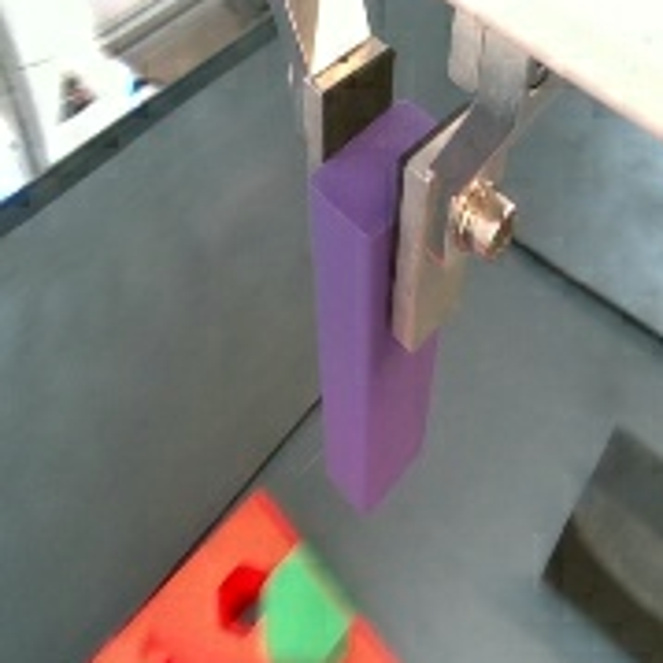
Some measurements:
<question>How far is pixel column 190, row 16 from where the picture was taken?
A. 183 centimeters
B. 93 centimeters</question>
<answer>B</answer>
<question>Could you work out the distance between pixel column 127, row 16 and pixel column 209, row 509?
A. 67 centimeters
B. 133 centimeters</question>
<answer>A</answer>
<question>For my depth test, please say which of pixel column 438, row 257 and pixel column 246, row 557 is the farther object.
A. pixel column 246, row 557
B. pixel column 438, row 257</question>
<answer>A</answer>
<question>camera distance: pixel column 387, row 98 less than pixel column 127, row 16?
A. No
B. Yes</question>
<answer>B</answer>
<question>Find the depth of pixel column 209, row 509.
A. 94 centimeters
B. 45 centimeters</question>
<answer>B</answer>
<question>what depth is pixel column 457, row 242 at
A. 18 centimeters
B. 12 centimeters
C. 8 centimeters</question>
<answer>B</answer>
